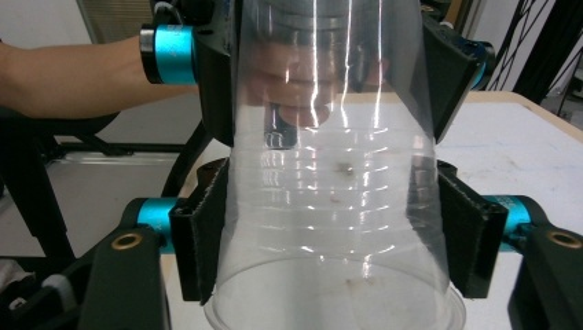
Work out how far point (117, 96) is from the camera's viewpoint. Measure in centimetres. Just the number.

32.4

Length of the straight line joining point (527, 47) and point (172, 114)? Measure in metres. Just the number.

1.850

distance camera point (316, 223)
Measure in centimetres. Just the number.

6.7

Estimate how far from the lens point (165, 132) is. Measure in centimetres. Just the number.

174.9

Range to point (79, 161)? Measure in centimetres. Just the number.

151.7

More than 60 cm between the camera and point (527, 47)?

Yes.

